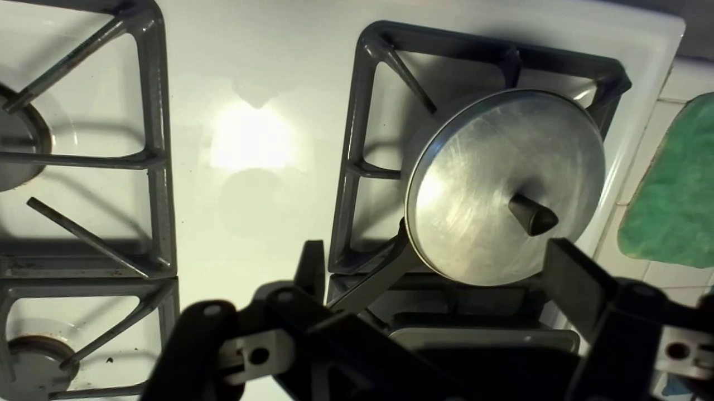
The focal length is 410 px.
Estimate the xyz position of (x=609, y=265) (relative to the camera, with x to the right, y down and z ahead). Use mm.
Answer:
(300, 76, 491)

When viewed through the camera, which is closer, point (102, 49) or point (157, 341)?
point (102, 49)

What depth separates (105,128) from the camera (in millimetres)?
337

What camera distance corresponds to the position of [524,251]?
32.4cm

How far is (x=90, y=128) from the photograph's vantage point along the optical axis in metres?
0.334

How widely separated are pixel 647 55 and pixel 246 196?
400mm

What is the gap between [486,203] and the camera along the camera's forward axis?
300 millimetres

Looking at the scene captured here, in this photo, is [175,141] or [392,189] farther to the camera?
[392,189]

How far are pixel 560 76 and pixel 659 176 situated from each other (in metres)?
0.182

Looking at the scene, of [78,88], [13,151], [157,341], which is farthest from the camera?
[157,341]

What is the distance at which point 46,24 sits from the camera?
298 millimetres

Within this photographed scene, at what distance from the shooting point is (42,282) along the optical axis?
1.121 ft

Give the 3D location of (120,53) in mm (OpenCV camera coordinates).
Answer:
(-185, -116, 317)

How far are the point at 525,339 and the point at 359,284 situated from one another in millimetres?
177

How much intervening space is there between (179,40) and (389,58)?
0.518 ft

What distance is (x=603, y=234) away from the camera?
47.4 centimetres

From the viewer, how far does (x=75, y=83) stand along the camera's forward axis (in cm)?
31.9

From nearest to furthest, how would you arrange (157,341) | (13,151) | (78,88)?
(13,151) < (78,88) < (157,341)

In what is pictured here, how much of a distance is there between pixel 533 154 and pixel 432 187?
0.249 ft

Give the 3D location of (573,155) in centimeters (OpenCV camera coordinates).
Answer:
(15.6, -3.5, 29.9)

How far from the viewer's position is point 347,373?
0.085 metres

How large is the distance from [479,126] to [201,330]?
22.8cm
